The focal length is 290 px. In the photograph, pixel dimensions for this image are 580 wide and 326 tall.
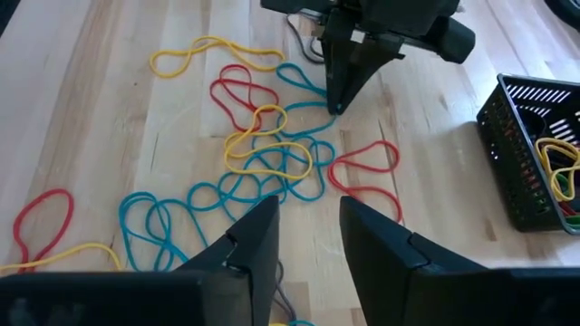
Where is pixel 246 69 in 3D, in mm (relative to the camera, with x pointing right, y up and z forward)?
(-43, 94, 302)

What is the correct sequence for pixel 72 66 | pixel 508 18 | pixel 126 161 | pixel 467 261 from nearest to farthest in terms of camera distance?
pixel 467 261 < pixel 126 161 < pixel 72 66 < pixel 508 18

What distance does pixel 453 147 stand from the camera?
301 mm

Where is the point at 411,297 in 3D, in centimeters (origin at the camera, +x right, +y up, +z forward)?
(2.6, -2.8, 6.1)

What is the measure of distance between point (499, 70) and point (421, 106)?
0.469 feet

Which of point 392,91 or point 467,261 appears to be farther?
point 392,91

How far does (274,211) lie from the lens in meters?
0.090

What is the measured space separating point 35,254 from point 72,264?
0.083 feet

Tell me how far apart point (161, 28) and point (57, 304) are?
33.6 centimetres

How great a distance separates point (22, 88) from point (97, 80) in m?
0.058

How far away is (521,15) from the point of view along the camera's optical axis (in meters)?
0.437

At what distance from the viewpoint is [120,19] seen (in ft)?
1.009

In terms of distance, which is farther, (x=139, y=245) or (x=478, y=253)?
(x=478, y=253)

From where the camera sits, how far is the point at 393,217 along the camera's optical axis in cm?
25.4

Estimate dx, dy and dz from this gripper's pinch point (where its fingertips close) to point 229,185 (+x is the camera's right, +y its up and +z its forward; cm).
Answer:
(-5.9, -0.1, 13.4)

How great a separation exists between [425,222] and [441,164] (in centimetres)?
6.6

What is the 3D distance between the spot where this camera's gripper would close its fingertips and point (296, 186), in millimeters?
143

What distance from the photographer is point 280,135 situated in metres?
0.273

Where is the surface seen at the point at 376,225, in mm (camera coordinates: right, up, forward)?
(24, -18, 81)

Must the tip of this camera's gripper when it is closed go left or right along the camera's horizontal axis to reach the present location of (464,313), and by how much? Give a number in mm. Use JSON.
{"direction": "right", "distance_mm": 17}

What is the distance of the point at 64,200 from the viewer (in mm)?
217

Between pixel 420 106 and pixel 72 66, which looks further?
pixel 420 106

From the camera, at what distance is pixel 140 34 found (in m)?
0.302

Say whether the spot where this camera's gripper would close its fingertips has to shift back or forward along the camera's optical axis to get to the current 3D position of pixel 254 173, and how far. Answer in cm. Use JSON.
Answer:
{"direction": "forward", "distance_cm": 13.9}

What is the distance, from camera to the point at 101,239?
0.209 metres

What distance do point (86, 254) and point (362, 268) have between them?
7.97 inches

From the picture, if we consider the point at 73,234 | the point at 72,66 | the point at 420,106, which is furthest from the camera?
the point at 420,106
